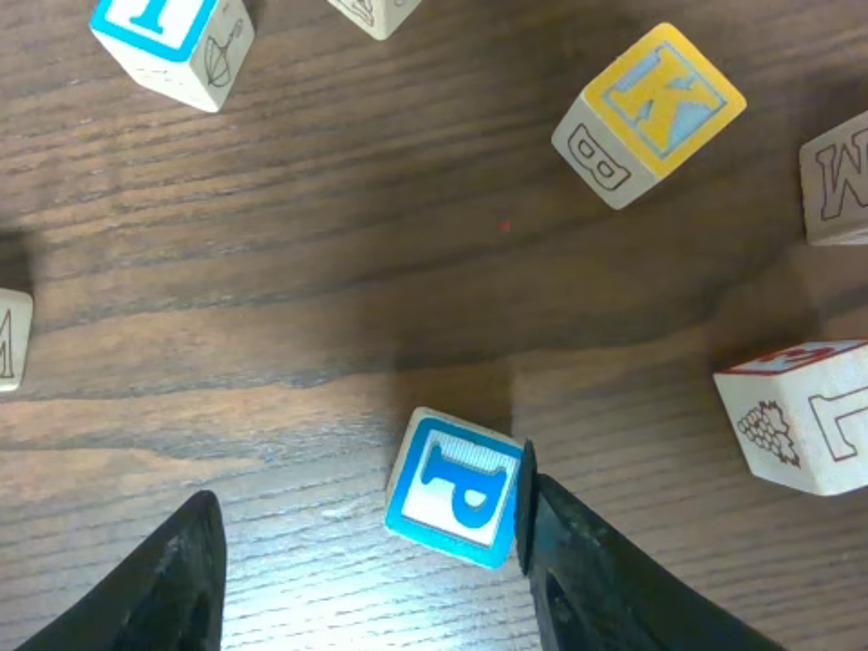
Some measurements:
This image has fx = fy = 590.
**Question:** Which of the block located at (x=829, y=416) or the cube located at (x=451, y=494) is nearest the gripper's fingertips? Answer in a sentence.
**Answer:** Between the block located at (x=829, y=416) and the cube located at (x=451, y=494), my fingertips are closest to the cube.

